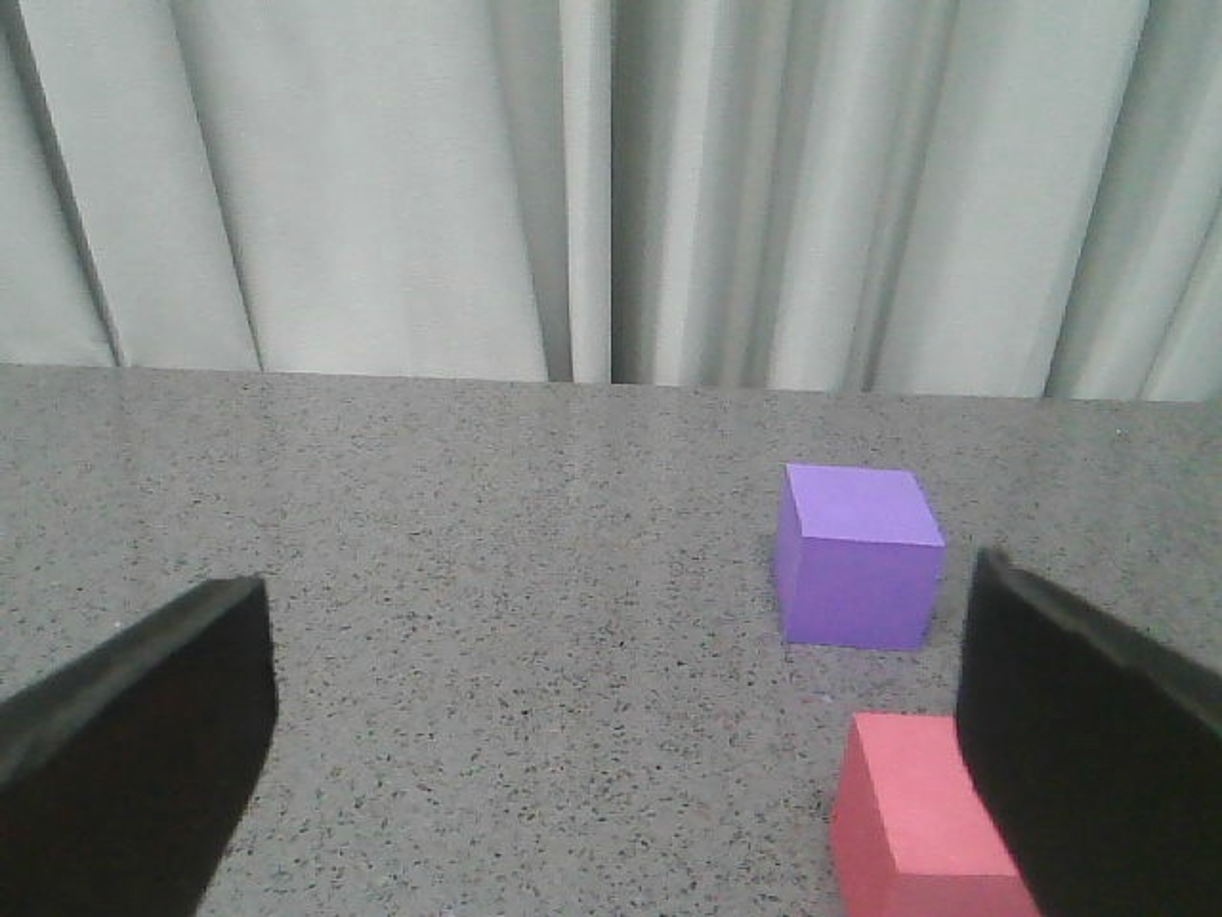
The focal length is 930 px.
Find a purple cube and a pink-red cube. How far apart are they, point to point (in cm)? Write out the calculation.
Purple cube: at (862, 556), depth ~ 40.1 cm
Pink-red cube: at (925, 818), depth ~ 27.7 cm
Difference in the image plane ~ 6.0 cm
Depth difference = 40.1 - 27.7 = 12.4 cm
Straight-line distance = sqrt(difference in the image plane**2 + depth difference**2) = sqrt(6.0**2 + 12.4**2) = 13.8 cm
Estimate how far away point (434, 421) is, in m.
0.592
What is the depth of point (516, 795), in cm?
34.9
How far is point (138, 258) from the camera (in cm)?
59.5
